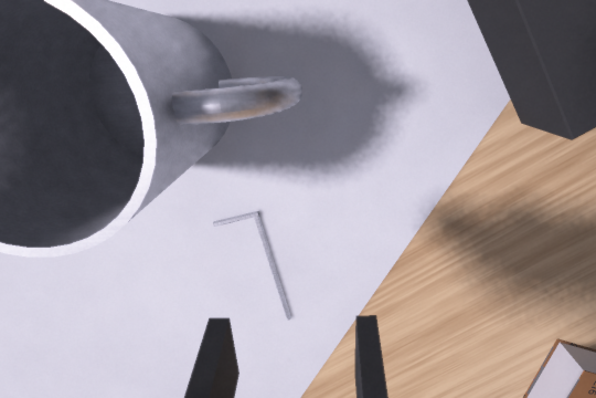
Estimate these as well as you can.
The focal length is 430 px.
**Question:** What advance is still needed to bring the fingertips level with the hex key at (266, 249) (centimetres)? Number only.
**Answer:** 11.2

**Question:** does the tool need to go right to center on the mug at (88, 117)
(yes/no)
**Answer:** No

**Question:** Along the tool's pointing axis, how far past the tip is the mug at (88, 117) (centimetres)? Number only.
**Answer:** 11.6

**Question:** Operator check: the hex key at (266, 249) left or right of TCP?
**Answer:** left

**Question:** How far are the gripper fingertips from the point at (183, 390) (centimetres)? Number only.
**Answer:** 19.3

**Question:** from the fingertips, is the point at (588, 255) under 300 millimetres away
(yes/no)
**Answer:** Yes

